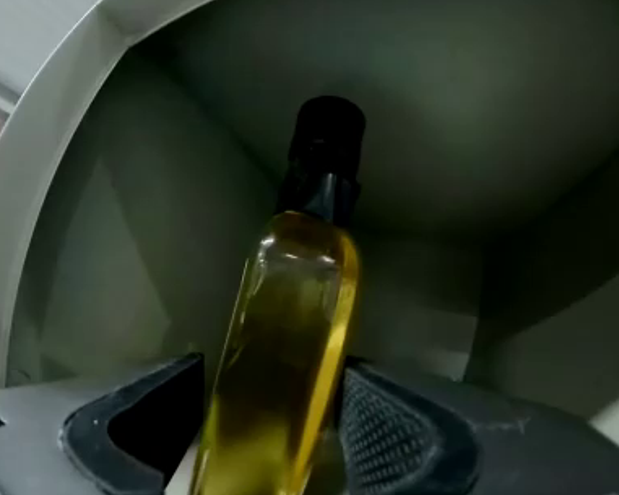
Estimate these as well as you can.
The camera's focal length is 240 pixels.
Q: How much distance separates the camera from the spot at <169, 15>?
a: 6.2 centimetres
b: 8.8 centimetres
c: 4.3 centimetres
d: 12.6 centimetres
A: a
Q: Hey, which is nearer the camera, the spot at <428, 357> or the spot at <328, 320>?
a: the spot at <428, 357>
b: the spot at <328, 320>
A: b
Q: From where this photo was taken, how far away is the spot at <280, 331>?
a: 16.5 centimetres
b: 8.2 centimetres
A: b
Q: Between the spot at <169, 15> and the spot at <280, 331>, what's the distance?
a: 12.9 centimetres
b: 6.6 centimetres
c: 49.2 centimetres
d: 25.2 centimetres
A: a
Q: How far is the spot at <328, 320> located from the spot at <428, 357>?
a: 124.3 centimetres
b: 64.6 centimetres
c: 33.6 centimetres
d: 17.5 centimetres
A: c
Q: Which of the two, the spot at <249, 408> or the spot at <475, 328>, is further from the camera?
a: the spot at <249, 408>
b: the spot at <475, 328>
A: b
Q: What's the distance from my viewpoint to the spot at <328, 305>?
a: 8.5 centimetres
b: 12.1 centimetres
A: a
